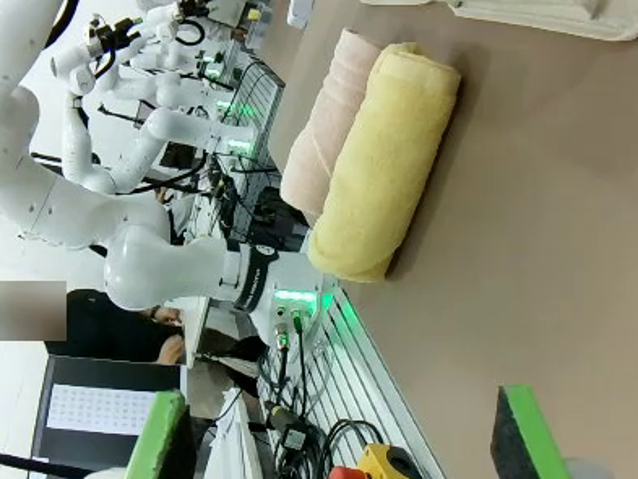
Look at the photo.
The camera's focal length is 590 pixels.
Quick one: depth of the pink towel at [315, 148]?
About 65.9 centimetres
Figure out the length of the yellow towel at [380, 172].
About 20.8 centimetres
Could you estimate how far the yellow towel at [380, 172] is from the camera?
About 50.0 centimetres
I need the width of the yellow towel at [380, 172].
About 7.9 centimetres
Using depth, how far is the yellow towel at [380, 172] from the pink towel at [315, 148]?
About 18.0 centimetres
